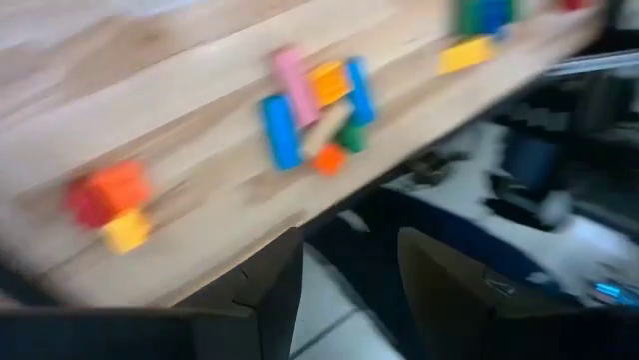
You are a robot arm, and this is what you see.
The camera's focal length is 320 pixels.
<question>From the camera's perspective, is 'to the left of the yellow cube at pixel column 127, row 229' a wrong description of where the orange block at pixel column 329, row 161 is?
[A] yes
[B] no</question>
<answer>[A] yes</answer>
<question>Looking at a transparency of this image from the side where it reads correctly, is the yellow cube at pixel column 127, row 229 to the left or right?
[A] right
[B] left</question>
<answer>[B] left</answer>
